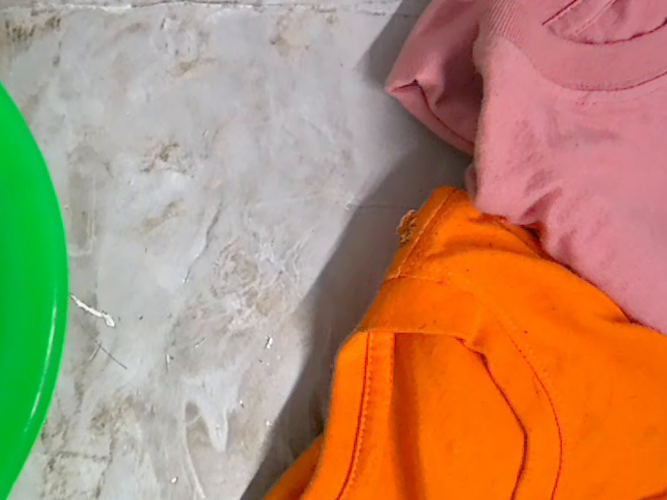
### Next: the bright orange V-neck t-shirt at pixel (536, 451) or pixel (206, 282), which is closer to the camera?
pixel (206, 282)

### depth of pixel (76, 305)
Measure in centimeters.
21.0 cm

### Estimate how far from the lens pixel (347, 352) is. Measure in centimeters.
24.0 cm

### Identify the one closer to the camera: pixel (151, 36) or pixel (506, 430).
pixel (151, 36)

